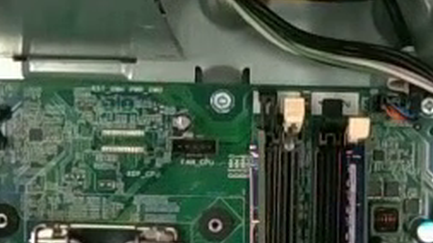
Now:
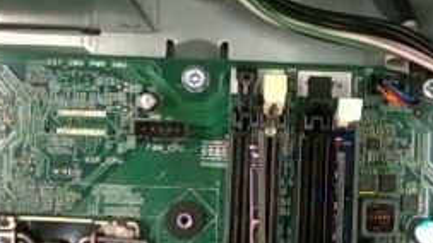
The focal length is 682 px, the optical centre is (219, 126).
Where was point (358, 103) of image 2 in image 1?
[366, 122]
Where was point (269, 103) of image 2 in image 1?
[289, 123]
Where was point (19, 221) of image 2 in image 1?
[71, 229]
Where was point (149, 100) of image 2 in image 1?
[184, 121]
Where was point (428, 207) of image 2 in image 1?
[428, 209]
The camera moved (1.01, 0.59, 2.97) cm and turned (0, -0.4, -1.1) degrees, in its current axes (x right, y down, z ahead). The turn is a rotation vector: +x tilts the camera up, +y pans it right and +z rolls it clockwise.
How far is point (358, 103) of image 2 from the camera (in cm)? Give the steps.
Match in image 1: (366, 122)
Lens distortion: small
Corrected for the turn = (366, 122) rotated by (0, 0.4, 1.1) degrees = (371, 125)
Shift in y = 125 - 103 = 22 px
Pixels from centre = 125 - 126 = -1 px
Depth = (focal length · move down - pixels from centre · move ahead) / shift = (682 · 0.59 - (-1) · 2.97) / 22 = (402.38 - (-2.97)) / 22 = 405.35 / 22 = 18.4 cm
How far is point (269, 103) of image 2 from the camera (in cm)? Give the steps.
Match in image 1: (289, 123)
Lens distortion: small
Corrected for the turn = (289, 123) rotated by (0, 0.4, 1.1) degrees = (294, 124)
Shift in x = 294 - 269 = 25 px
Pixels from centre = 294 - 219 = 75 px
Depth = (focal length · move right - pixels from centre · move ahead) / shift = (682 · 1.01 - 75 · 2.97) / 25 = (688.82 - 222.75) / 25 = 466.07 / 25 = 18.6 cm
